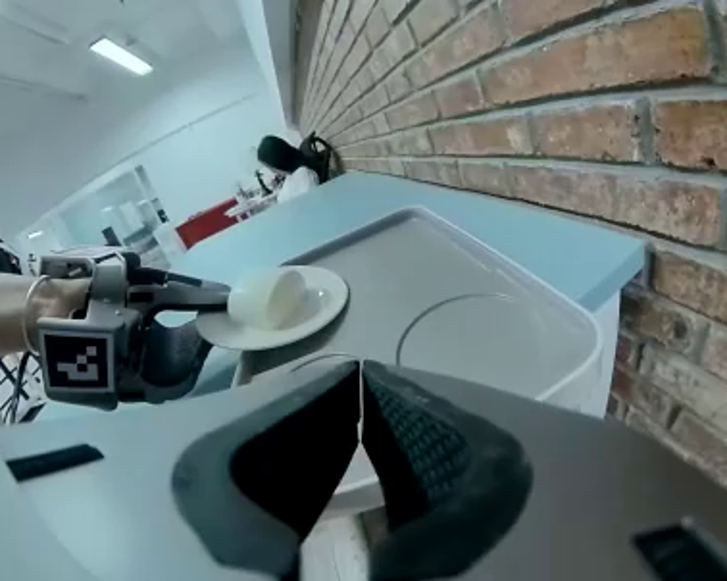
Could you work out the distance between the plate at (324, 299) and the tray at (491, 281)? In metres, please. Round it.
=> 0.16 metres
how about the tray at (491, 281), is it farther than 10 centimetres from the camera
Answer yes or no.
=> Yes
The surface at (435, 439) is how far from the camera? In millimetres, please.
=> 79 millimetres
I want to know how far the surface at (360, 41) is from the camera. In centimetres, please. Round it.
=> 48 centimetres
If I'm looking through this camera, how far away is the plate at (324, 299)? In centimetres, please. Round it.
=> 29 centimetres
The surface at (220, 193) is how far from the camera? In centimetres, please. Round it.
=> 395 centimetres
